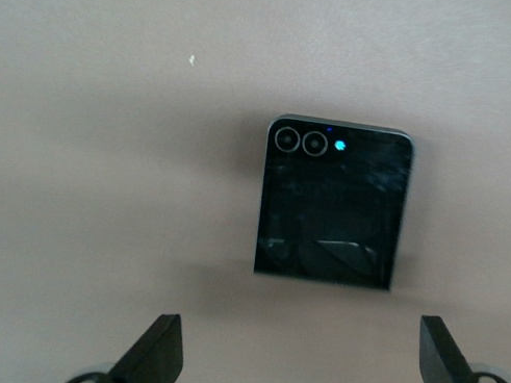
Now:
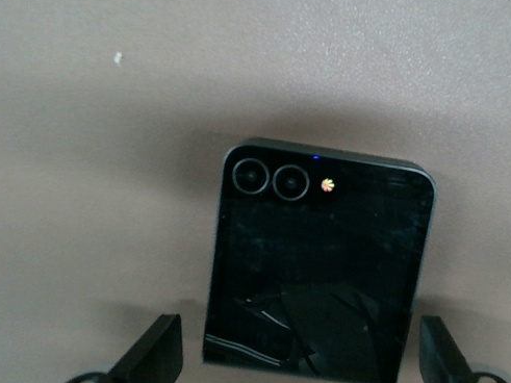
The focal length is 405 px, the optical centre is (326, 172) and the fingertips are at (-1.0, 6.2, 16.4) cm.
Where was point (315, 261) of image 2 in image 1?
[331, 198]
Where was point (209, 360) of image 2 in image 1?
[258, 270]
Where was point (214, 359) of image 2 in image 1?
[261, 269]
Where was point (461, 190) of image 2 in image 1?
[435, 154]
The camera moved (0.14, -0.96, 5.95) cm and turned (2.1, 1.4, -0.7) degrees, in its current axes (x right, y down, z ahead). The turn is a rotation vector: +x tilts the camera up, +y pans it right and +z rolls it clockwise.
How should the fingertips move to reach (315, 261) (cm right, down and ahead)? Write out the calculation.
In image 1: (331, 198)
Lens distortion: small
Corrected for the turn = (331, 198) rotated by (-2.1, -1.4, 0.7) degrees = (321, 213)
Shift in y = 213 − 261 = -48 px
Pixels from centre = 213 − 172 = 41 px
Depth = (focal length × move down − pixels from centre × move ahead) / shift = (405 × (-0.96) − 41 × 5.95) / (-48) = (-388.8 − 243.95) / (-48) = -632.75 / (-48) = 13.2 cm
Right of the camera = (x − centre x) × depth / focal length = (315 − 326) × 13.2 / 405 = -0.4 cm
Down from the camera = (y − centre y) × depth / focal length = (261 − 172) × 13.2 / 405 = 2.9 cm
From the fingertips = (right, down, depth) − fingertips = (-0.4, 2.9, 13.2) − (-1.0, 6.2, 16.4) = (0.6, -3.3, -3.2) cm
Would closing now pinch that exact spot? no
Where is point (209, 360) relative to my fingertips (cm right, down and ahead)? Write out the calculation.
In image 1: (258, 270)
Lens distortion: small
Corrected for the turn = (258, 270) rotated by (-2.1, -1.4, 0.7) degrees = (246, 285)
Shift in y = 285 − 360 = -75 px
Pixels from centre = 285 − 172 = 113 px
Depth = (focal length × move down − pixels from centre × move ahead) / shift = (405 × (-0.96) − 113 × 5.95) / (-75) = (-388.8 − 672.35) / (-75) = -1061.15 / (-75) = 14.1 cm
Right of the camera = (x − centre x) × depth / focal length = (209 − 326) × 14.1 / 405 = -4.1 cm
Down from the camera = (y − centre y) × depth / focal length = (360 − 172) × 14.1 / 405 = 6.5 cm
From the fingertips = (right, down, depth) − fingertips = (-4.1, 6.5, 14.1) − (-1.0, 6.2, 16.4) = (-3.1, 0.3, -2.3) cm
Would closing now pinch that exact spot? maybe
